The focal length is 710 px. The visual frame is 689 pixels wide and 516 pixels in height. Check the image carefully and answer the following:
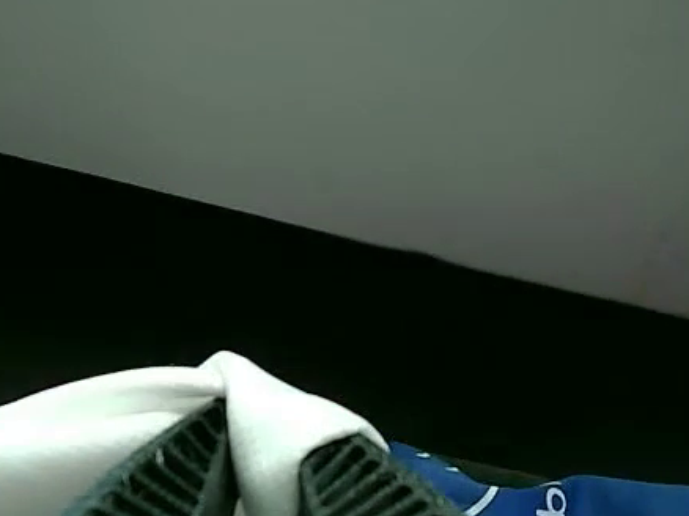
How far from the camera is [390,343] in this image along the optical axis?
0.399 meters

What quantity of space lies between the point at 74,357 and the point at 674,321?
365 millimetres

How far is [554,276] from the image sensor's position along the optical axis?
1.494 feet

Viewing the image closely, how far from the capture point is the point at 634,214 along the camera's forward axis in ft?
1.354

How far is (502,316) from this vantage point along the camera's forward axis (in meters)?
0.434

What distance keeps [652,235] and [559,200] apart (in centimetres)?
6.0

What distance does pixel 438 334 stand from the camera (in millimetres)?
412

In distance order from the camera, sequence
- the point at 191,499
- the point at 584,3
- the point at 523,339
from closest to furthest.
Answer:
1. the point at 191,499
2. the point at 584,3
3. the point at 523,339

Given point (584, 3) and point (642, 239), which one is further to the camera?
point (642, 239)

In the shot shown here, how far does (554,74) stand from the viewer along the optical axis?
0.351 m

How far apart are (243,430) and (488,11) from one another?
267 mm

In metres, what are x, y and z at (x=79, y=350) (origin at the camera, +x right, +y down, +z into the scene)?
(-0.132, 0.046, 0.349)

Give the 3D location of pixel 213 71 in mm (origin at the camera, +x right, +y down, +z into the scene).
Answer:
(-68, -96, 370)

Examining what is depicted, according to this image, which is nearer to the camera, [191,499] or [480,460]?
[191,499]

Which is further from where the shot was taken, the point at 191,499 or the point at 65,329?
the point at 65,329

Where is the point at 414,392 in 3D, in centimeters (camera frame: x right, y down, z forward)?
(3.7, 7.2, 38.1)

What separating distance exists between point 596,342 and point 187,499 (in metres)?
0.381

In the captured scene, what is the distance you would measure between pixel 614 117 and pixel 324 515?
315mm

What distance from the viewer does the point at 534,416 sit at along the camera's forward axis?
39.1 centimetres

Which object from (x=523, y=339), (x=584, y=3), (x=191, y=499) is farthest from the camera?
(x=523, y=339)

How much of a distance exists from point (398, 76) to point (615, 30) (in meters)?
0.098

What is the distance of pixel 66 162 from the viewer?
42.5 cm

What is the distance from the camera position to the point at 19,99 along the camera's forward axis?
0.394m
